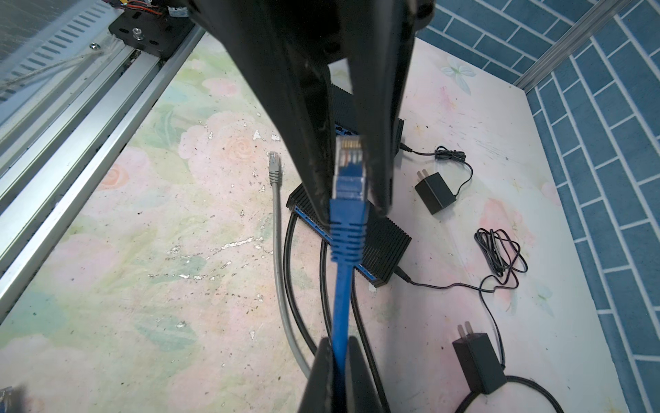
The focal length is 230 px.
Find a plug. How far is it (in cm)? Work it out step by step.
Location: (473, 347)
Edge pixels: (460, 364), (494, 351)
Size in the image = sqrt((494 - 460)^2 + (364 - 351)^2) = 36 px
Physical size ≈ 4.1 cm
Depth = focal length * physical size / size in the image = 230 * 4.1 / 36 = 26.2 cm
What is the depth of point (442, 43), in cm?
61.3
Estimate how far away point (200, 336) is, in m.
0.212
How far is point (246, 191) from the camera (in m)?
0.278
